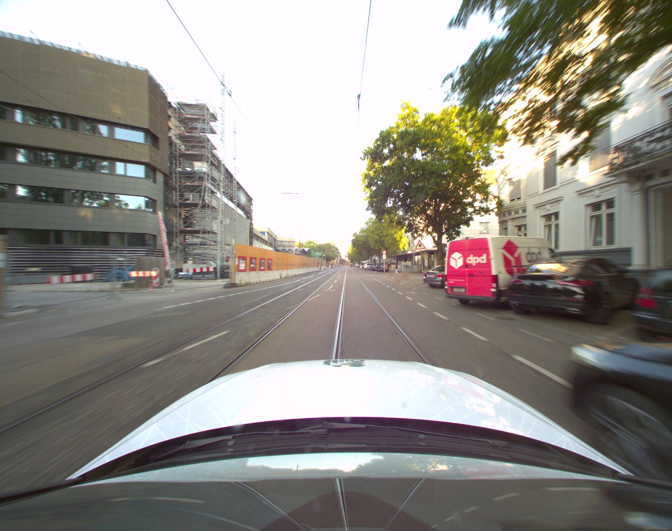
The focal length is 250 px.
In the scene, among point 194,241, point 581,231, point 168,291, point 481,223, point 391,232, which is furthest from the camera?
point 391,232

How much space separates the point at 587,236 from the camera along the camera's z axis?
1246 cm

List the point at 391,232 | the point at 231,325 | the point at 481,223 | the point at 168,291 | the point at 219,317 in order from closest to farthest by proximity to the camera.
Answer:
1. the point at 231,325
2. the point at 219,317
3. the point at 168,291
4. the point at 481,223
5. the point at 391,232

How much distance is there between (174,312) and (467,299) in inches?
425

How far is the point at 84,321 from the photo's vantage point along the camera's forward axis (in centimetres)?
708

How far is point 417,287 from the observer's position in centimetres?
1588

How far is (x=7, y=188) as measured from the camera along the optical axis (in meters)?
19.8

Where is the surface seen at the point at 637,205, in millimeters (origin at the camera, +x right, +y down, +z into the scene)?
(11656, -2262, 9881)

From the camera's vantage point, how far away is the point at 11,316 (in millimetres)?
7991

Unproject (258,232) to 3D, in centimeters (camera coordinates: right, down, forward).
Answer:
(-2575, -971, 7902)

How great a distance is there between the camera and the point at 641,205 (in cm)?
981

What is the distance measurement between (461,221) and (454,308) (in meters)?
10.9

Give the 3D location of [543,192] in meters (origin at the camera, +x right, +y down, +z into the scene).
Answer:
(12.14, -4.23, 15.06)

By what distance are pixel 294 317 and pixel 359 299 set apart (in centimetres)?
404

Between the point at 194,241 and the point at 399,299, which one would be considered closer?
the point at 399,299

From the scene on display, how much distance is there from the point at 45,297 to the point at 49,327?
9375 mm

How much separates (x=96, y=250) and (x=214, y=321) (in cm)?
2401

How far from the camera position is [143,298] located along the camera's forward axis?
11.6 metres

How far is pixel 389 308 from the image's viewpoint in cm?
835

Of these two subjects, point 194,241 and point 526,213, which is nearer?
point 526,213

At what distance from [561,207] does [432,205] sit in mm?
6899

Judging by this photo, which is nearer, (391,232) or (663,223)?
(663,223)

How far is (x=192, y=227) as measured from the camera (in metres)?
28.3
